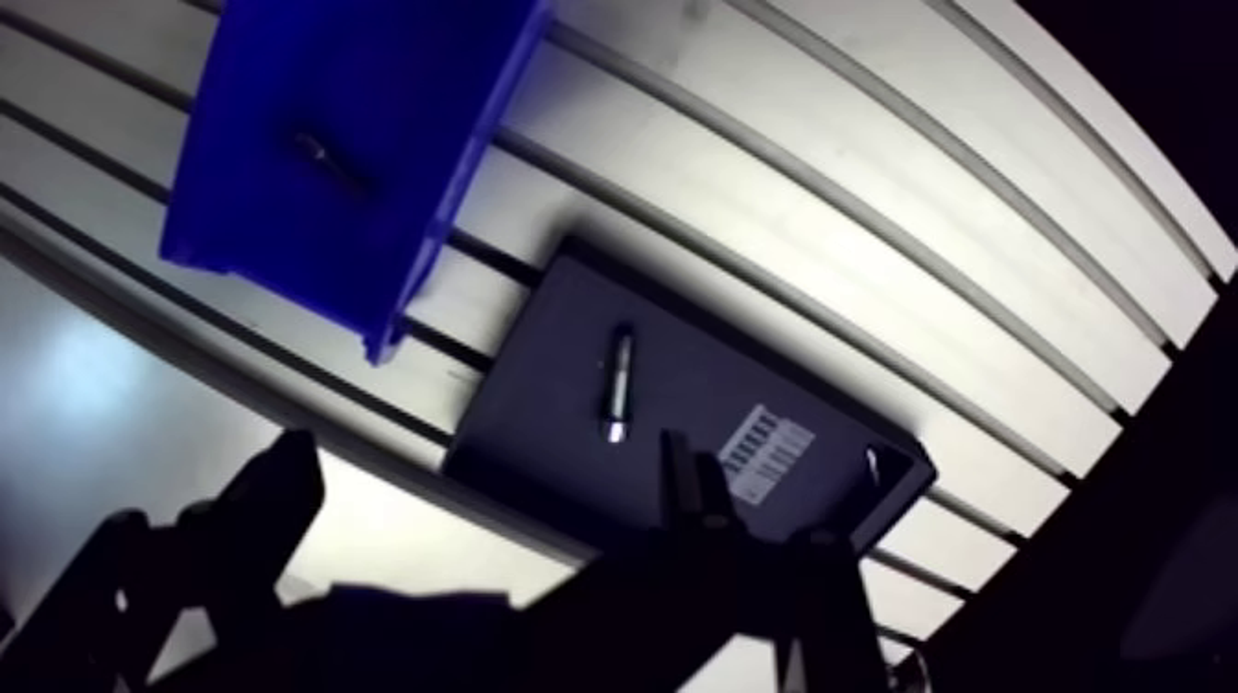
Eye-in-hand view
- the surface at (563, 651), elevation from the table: 9.2 inches
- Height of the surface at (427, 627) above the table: 9.0 inches
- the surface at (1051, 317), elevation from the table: 0.0 inches
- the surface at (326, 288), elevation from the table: 1.1 inches
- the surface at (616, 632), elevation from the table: 9.0 inches
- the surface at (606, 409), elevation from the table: 0.7 inches
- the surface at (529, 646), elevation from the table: 9.2 inches
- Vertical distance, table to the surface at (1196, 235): 0.0 inches
